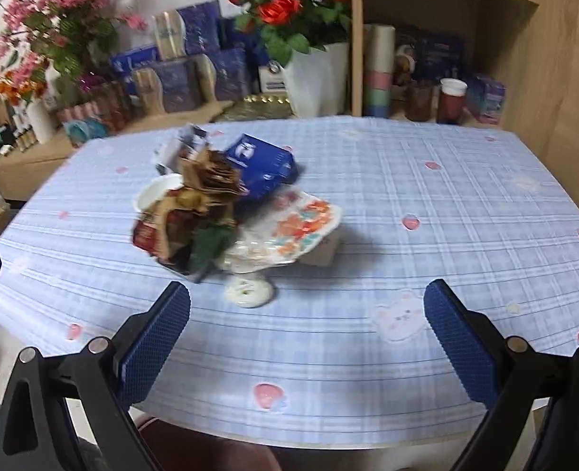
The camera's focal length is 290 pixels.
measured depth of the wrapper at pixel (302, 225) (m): 0.266
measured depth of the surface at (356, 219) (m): 0.380
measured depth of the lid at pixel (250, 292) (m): 0.301
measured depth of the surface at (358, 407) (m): 0.219
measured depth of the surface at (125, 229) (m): 0.406
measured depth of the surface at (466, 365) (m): 0.074
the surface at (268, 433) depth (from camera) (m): 0.219
